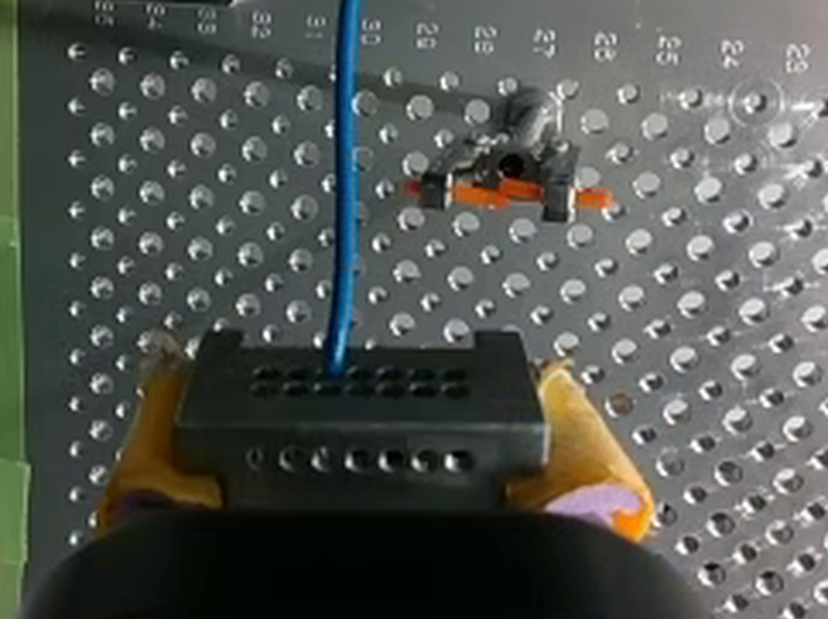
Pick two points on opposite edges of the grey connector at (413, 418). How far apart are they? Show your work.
True size ≈ 4.4 cm
Edge pixels: (179, 418), (542, 418)
Apparent size = 542 - 179 = 363 px
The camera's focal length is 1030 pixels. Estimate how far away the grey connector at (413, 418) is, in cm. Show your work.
Distance = focal length × true size / apparent size = 1030 × 4.4 / 363 = 12.5 cm
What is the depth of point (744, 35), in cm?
33.6
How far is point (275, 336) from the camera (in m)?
0.396
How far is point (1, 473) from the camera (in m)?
0.434
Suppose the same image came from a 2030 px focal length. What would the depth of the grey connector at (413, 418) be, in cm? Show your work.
Distance = focal length × true size / apparent size = 2030 × 4.4 / 363 = 24.6 cm
